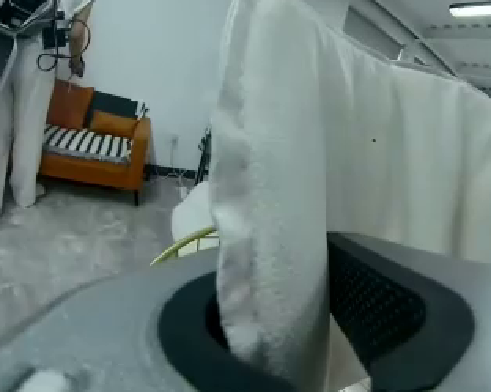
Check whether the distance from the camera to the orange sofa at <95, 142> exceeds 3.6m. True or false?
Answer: false
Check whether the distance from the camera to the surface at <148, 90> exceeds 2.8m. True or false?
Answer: false
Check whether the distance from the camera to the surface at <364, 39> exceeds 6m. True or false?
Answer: false
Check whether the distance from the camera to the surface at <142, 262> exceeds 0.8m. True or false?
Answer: true
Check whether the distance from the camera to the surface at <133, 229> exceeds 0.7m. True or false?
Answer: true
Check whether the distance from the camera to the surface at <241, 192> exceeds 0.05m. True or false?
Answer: true
